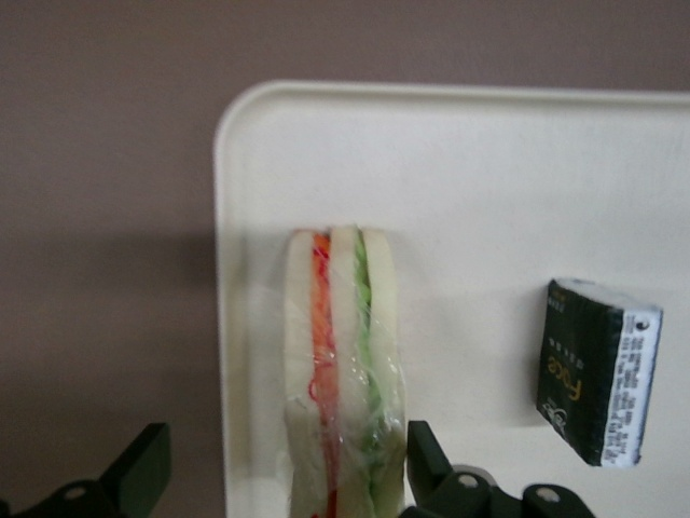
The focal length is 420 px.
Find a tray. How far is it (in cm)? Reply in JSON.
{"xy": [501, 191], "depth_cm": 21.5}
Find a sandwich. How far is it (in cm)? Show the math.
Pixel: (343, 378)
Edge pixels: (285, 372), (400, 372)
Apparent size = 400 - 285 = 115 px
Real size: about 4.3 cm
Depth = focal length * real size / apparent size = 420 * 4.3 / 115 = 15.7 cm
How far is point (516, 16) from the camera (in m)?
0.20
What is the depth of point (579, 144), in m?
0.21
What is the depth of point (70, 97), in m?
0.21
